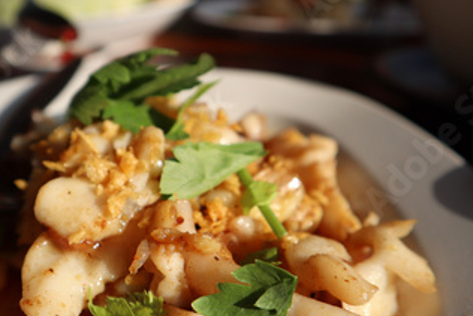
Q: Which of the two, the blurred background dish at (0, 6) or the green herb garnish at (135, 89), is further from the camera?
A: The blurred background dish is farther.
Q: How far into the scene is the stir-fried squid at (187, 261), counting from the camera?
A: Depth: 24.6 centimeters.
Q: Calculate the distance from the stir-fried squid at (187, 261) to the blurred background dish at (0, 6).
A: Roughly 36.7 centimeters in a straight line.
